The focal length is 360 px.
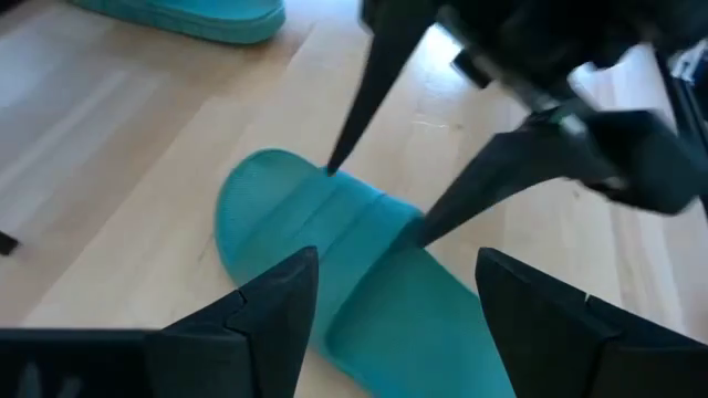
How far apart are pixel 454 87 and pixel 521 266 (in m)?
0.334

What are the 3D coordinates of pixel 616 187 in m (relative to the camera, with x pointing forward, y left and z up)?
(0.163, -0.120, 0.007)

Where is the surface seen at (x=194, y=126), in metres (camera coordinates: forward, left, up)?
(0.309, 0.141, 0.066)

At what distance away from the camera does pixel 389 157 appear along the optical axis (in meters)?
0.319

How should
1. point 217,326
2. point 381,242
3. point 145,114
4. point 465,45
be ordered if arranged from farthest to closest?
point 145,114 > point 381,242 > point 465,45 > point 217,326

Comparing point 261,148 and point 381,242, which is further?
point 261,148

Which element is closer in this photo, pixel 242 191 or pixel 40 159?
pixel 242 191

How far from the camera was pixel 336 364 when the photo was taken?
0.202 meters

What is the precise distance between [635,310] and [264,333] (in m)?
0.306

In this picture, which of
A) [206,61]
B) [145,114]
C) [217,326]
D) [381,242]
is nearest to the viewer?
[217,326]

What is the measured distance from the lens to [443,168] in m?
0.320

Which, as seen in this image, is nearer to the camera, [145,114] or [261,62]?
[145,114]

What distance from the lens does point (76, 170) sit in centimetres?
27.0

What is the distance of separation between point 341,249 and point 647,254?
0.271m

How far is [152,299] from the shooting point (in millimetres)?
225

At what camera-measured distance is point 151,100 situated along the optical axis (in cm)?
31.9

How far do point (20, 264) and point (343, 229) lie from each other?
0.687 feet

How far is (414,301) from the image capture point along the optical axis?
222 millimetres

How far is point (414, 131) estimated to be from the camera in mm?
341

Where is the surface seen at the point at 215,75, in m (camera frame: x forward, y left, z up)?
(0.347, 0.138, 0.124)

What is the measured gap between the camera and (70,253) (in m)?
0.234

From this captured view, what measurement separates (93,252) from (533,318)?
267 millimetres

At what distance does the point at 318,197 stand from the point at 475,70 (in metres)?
0.111
